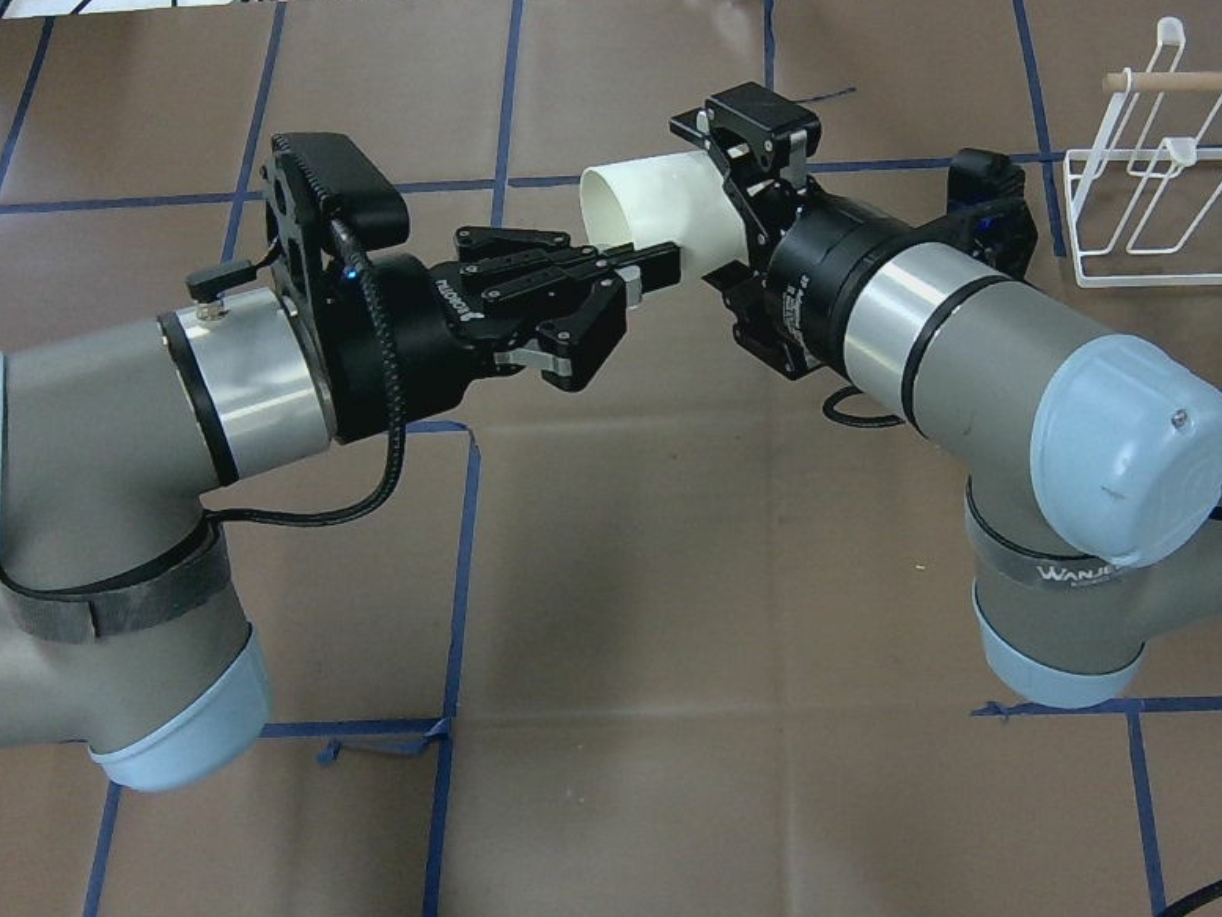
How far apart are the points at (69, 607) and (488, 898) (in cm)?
41.3
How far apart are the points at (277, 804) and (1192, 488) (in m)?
0.670
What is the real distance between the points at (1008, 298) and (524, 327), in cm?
21.1
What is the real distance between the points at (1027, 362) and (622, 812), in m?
0.500
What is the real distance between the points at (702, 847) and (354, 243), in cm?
50.8
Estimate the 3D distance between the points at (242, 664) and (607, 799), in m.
0.348
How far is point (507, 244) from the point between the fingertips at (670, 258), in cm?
8.2
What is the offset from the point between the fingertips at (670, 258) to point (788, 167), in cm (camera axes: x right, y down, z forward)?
5.9, -3.6, -4.5
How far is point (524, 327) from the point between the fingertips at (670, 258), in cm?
10.2
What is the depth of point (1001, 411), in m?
0.411
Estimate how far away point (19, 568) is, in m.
0.423
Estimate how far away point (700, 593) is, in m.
0.829
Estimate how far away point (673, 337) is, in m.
0.916
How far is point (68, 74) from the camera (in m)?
1.088
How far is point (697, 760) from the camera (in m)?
0.774
